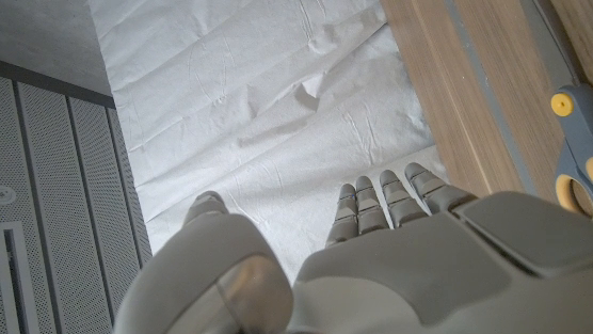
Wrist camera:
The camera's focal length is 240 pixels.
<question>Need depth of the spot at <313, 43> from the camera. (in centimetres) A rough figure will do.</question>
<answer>Looks like 65 cm.</answer>
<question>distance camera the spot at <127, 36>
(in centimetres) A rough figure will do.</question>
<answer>The spot at <127, 36> sits about 85 cm away.</answer>
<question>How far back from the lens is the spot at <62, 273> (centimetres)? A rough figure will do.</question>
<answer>Close to 109 cm.</answer>
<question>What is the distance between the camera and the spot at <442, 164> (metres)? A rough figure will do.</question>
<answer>0.52 m or so.</answer>
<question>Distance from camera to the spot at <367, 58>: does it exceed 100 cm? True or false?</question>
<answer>false</answer>
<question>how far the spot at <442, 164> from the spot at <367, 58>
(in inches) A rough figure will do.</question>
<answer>approx 12 in</answer>
